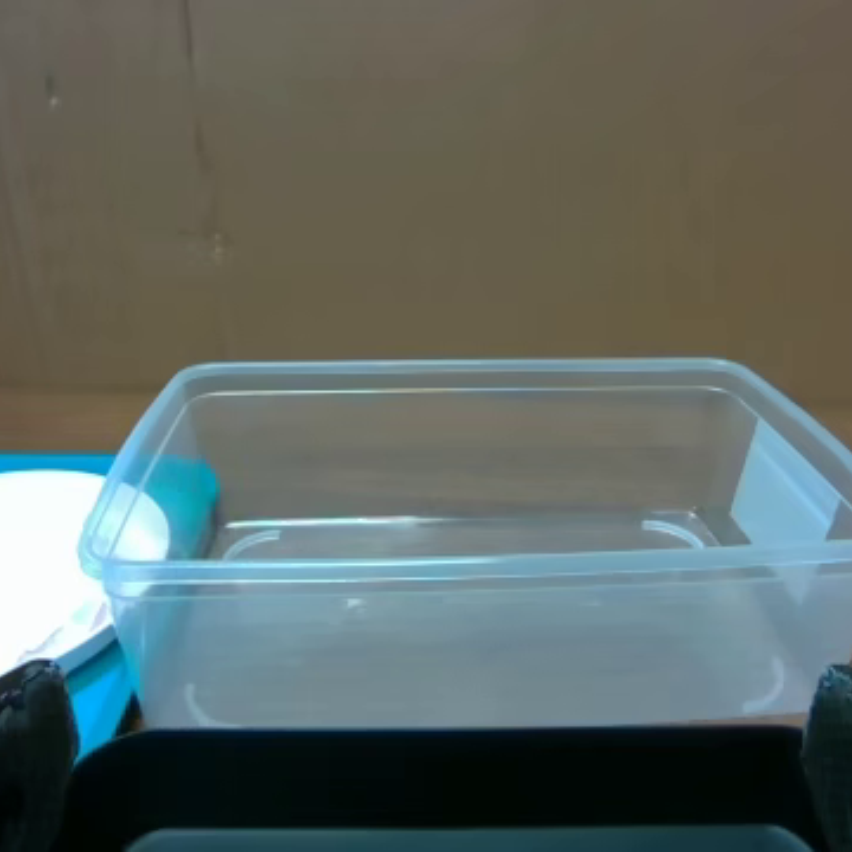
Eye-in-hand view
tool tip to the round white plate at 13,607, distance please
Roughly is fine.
36 cm.
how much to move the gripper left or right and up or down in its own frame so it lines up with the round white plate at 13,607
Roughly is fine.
Left 21 cm; down 17 cm.
